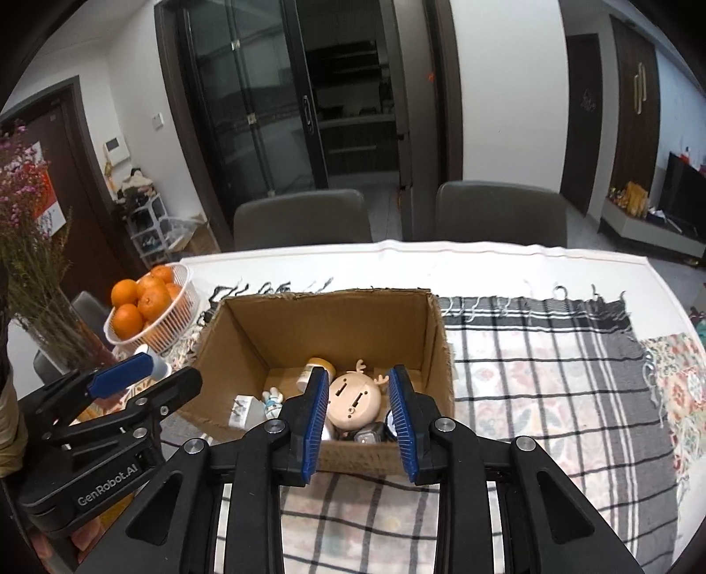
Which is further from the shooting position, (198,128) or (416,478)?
(198,128)

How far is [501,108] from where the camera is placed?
88.4cm

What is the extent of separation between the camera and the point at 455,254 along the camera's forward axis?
53.8 centimetres

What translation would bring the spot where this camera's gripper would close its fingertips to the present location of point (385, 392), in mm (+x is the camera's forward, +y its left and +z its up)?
(194, -35, -72)

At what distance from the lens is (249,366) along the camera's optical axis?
327mm

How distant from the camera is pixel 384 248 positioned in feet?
1.908

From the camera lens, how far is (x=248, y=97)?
1070 mm

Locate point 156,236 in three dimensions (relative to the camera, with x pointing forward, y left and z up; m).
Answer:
(1.400, 1.324, 0.448)

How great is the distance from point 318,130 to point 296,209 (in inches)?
35.09

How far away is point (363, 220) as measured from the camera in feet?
1.947

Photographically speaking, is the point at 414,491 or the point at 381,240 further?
the point at 381,240

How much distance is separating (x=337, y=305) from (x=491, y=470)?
8.94 inches

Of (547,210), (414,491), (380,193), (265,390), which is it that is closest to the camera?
(414,491)

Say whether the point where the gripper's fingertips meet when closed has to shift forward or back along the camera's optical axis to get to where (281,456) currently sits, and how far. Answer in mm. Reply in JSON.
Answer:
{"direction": "back", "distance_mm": 62}

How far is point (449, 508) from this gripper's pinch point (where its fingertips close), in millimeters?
86

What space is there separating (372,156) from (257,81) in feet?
6.913

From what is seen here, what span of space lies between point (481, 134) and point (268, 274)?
3.793ft

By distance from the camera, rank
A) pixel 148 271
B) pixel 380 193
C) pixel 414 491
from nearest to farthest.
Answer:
1. pixel 414 491
2. pixel 148 271
3. pixel 380 193

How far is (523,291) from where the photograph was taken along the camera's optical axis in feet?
1.430

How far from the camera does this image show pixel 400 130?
4.182 feet

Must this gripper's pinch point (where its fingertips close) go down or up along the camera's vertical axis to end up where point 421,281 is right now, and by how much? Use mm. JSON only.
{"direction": "up", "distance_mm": 77}

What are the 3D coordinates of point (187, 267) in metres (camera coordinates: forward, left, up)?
(0.515, 0.375, 0.081)

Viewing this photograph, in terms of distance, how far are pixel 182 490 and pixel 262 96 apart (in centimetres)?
160.3

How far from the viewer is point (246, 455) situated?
6.2 centimetres

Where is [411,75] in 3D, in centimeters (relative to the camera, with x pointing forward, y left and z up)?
(102.1, -28.0, 118.5)

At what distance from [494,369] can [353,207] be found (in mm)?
444
